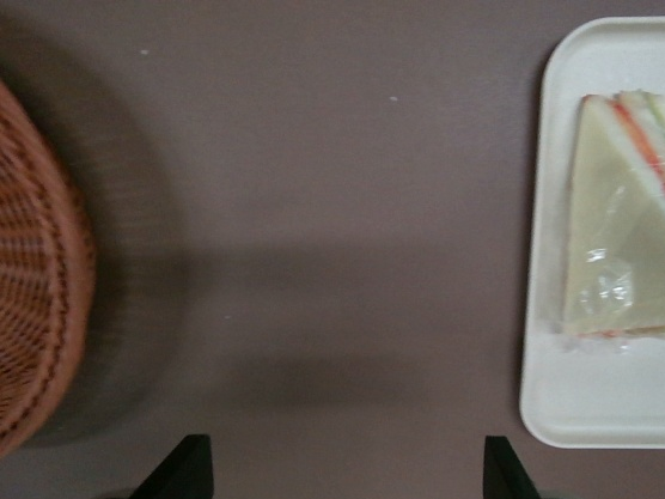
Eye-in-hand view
**Question:** Work out how far left or right the tray at [621, 408] is from the claw. Give it in centimeters. A rough figure will do. Answer in JSON. Use signs: + is right.
**Answer:** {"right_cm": 18}

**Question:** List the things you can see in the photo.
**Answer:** wicker basket, wrapped sandwich, white tray, gripper fingers

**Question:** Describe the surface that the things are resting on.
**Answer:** They rest on a plain, smooth grey-brown surface with a few tiny pale specks.

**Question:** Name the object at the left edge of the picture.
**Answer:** a reddish-brown wicker basket

